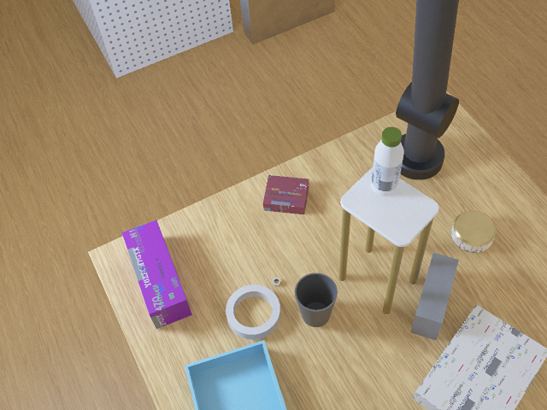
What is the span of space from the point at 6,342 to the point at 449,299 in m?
1.619

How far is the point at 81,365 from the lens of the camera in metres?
2.232

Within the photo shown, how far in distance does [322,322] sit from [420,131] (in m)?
0.437

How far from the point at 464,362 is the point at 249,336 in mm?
394

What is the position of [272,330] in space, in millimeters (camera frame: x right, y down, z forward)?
(-2, 241, 1283)

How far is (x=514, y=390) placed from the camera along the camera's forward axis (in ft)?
3.810

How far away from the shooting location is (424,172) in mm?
1440

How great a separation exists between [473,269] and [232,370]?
51.5 cm

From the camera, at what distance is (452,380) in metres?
1.177

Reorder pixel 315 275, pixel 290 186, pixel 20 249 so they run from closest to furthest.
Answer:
pixel 315 275, pixel 290 186, pixel 20 249

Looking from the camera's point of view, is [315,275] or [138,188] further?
[138,188]

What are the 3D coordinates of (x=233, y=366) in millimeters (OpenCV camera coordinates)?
(-74, 300, 1250)

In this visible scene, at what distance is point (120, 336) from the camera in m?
2.282

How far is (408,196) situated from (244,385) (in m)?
0.455

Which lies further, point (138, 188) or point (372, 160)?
point (138, 188)

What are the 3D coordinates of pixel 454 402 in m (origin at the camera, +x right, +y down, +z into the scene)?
(0.312, 0.342, 1.156)

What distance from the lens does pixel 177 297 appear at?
1.262m

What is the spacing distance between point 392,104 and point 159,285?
1.773 metres

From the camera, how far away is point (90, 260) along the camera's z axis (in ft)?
8.049

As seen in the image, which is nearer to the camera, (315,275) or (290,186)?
(315,275)

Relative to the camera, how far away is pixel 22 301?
2375 mm

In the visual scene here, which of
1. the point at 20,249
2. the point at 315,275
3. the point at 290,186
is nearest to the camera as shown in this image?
the point at 315,275

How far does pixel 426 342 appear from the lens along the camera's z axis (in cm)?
125.8
